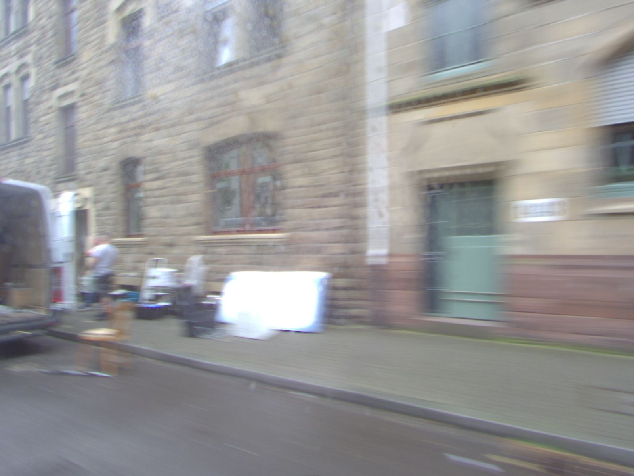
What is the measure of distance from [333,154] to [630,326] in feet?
15.7

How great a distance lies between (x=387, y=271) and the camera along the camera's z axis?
6466 millimetres

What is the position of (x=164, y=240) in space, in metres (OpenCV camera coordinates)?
(-3.62, 0.05, 9.15)

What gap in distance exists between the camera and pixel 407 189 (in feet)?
21.1

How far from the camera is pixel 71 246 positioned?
619cm

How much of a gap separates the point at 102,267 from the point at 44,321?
2.30 m

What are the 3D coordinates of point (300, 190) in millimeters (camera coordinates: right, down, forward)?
(-310, -855, 7248)

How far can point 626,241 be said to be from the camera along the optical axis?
496 centimetres

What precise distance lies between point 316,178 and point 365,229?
125 centimetres

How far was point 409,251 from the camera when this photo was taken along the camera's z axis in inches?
250

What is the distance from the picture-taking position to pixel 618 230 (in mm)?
4995

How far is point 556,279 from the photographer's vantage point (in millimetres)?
5274

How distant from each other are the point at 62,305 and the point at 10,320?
703 mm

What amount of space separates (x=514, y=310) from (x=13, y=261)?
28.0 ft

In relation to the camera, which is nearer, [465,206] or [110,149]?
[465,206]

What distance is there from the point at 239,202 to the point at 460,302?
6.68 m

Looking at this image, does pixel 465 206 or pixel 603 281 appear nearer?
pixel 603 281

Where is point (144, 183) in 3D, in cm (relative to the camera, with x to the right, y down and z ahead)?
(-430, -130, 966)

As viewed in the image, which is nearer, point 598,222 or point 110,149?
point 598,222

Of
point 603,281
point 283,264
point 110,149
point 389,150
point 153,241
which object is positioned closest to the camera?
point 603,281

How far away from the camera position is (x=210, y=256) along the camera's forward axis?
837 cm

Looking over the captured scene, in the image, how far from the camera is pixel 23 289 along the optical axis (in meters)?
6.57

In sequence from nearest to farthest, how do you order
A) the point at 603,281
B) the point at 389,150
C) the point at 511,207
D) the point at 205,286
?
the point at 603,281
the point at 511,207
the point at 389,150
the point at 205,286
